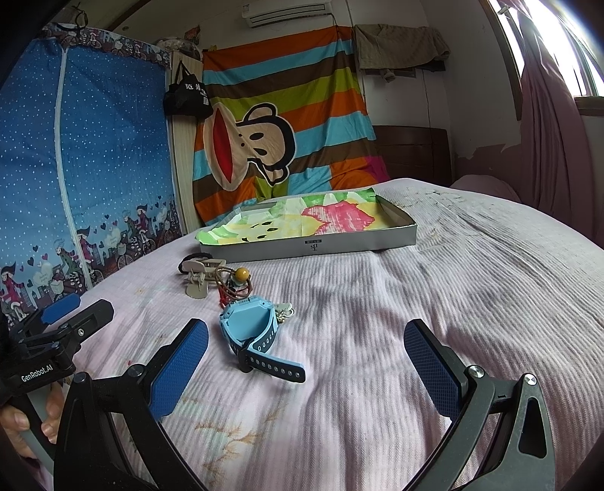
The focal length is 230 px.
[request] which of the box at (321, 242) and point (289, 430) does the camera see from farther away
[reply] the box at (321, 242)
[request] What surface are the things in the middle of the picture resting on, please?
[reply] A bed with a pale pink, striped cover
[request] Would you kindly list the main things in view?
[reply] Blue watch, keys, shallow box, bed, striped monkey blanket, blue patterned curtain, pinkish window curtain, black bag, air conditioner, grippers
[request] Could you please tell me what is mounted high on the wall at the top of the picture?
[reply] A white air conditioner
